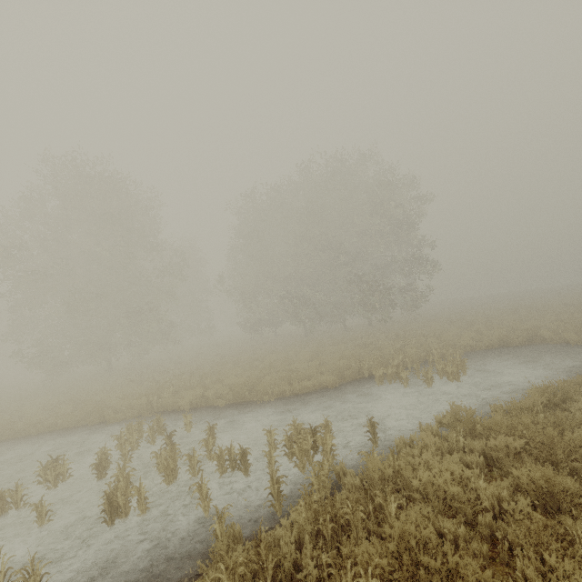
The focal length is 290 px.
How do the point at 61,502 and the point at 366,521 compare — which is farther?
the point at 61,502

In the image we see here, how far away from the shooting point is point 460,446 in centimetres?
614

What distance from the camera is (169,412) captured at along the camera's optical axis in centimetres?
1286

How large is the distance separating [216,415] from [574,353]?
49.0 feet

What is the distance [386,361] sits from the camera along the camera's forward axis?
14.7 meters

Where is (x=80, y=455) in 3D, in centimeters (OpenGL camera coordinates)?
(-722, -563, -998)

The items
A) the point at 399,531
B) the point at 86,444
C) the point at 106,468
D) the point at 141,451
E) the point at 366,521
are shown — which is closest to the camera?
the point at 399,531

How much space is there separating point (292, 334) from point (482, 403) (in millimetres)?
25083

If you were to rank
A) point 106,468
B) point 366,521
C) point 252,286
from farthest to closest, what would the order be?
point 252,286 → point 106,468 → point 366,521

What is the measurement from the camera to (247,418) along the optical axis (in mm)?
10703

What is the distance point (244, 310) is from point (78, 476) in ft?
94.7

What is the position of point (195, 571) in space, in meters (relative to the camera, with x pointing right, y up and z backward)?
(-1.46, -4.28, -4.44)

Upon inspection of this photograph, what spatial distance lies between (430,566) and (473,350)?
13.9m

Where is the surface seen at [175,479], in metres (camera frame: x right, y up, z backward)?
(-2.84, -4.66, -7.19)

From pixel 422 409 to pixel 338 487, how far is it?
4563mm

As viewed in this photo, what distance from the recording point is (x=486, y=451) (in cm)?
571

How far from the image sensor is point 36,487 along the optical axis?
8289 millimetres

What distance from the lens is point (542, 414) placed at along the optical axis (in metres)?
6.57

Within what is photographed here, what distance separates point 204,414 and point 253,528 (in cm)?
742

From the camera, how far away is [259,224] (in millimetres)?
29453

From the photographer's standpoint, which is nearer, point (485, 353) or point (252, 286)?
point (485, 353)

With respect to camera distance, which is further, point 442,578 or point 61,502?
point 61,502

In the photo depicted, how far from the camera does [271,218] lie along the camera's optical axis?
29.7m
